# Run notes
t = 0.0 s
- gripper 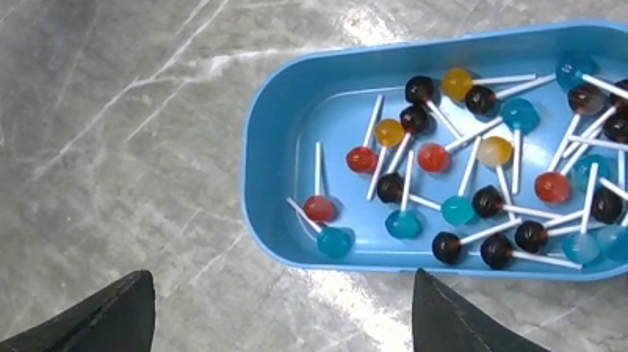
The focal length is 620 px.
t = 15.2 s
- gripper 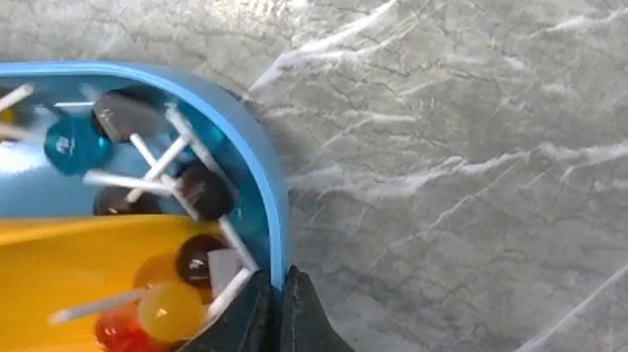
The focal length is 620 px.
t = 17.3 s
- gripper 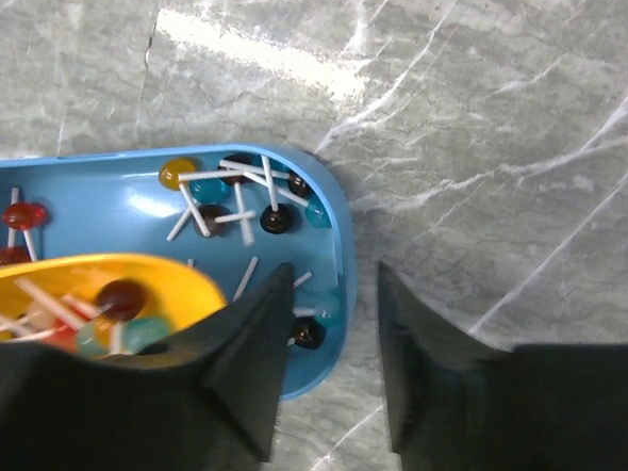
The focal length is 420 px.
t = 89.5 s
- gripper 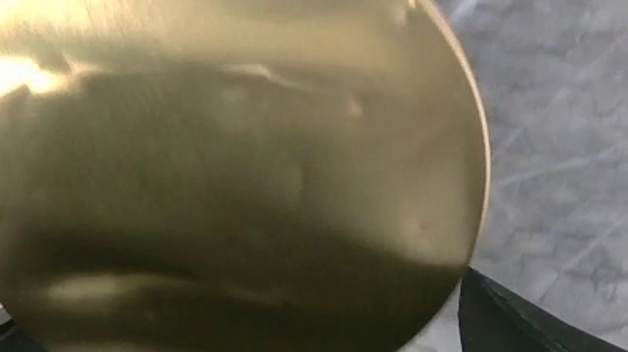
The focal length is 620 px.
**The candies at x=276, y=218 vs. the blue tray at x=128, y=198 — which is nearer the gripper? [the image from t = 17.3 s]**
The candies

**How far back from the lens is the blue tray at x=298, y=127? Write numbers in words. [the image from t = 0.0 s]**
Thirty-three centimetres

